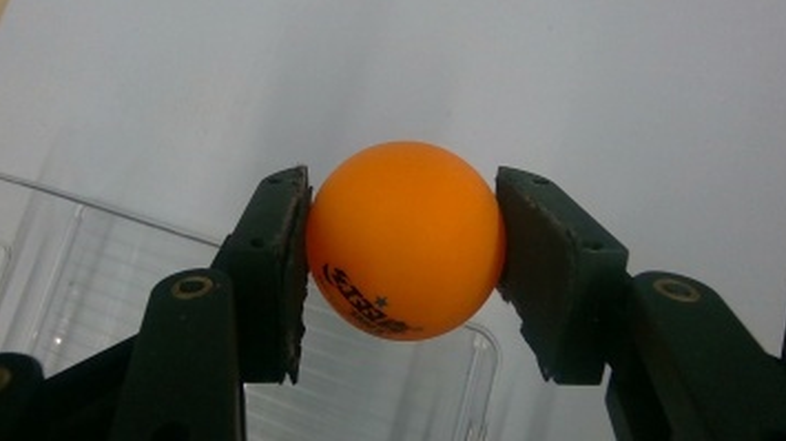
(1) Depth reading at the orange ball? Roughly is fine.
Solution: ~7 centimeters
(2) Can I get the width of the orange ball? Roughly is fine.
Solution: ~3 centimeters
